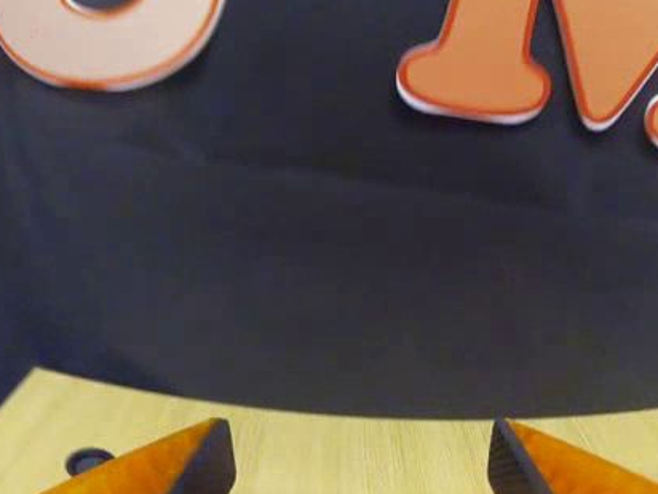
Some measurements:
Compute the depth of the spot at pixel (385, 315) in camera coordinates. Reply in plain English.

The spot at pixel (385, 315) appears at a camera distance of 487 millimeters.

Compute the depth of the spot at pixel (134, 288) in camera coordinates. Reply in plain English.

The spot at pixel (134, 288) appears at a camera distance of 522 millimeters.

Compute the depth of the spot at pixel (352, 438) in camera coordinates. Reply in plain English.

The spot at pixel (352, 438) appears at a camera distance of 579 millimeters.

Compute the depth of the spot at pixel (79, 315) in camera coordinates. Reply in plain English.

The spot at pixel (79, 315) appears at a camera distance of 550 millimeters.

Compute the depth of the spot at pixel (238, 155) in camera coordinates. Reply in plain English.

The spot at pixel (238, 155) appears at a camera distance of 437 millimeters.

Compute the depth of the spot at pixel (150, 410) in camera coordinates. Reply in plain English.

The spot at pixel (150, 410) appears at a camera distance of 576 millimeters.

